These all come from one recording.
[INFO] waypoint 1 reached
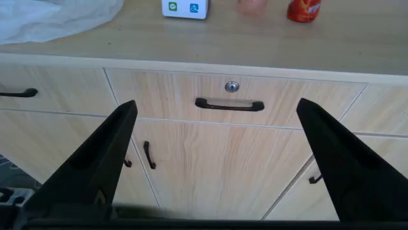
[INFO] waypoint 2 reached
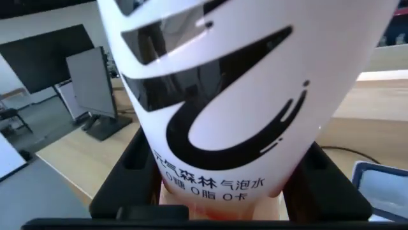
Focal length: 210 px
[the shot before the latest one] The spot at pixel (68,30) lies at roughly 35.2 cm from the camera.
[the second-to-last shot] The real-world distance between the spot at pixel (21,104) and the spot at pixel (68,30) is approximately 20.7 cm.
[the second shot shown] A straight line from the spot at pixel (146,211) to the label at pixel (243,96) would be 4.5 cm long.
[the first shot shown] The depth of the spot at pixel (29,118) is 47.2 cm.
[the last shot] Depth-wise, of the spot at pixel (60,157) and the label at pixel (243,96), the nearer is the label at pixel (243,96).
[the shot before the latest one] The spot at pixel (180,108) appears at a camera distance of 39.5 cm.
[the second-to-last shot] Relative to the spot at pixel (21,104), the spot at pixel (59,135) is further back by 9.7 cm.
